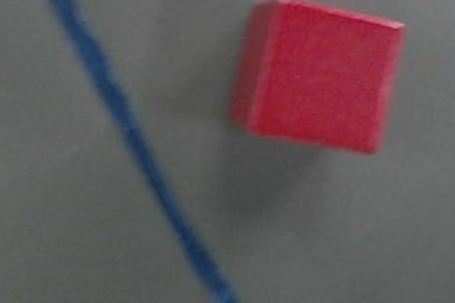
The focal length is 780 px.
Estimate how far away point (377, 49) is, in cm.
28.0
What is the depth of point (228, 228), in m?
0.31
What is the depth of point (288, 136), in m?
0.27
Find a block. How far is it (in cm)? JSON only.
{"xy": [316, 69], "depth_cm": 27.5}
